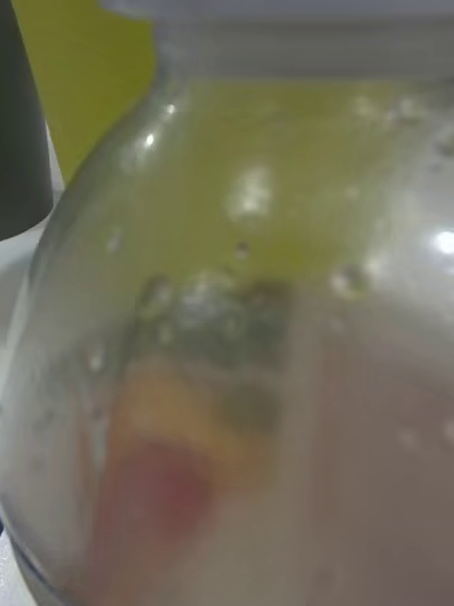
Comparing the spot at pixel <39, 118> and the spot at pixel <0, 597>, the more distant object is the spot at pixel <39, 118>.
As far as I can tell, the spot at pixel <35, 247> is 42.1cm from the camera.
In this image, the depth of the spot at pixel <43, 208> is roughly 46.2cm.
The direct distance between the spot at pixel <43, 208> and the spot at pixel <39, 118> works out to 7.4cm.
In the real scene, the spot at pixel <35, 247> and the spot at pixel <26, 67> are separated by 13.5cm, point to point.
Relative to the camera, the spot at pixel <48, 172> sits at a depth of 47.0cm.
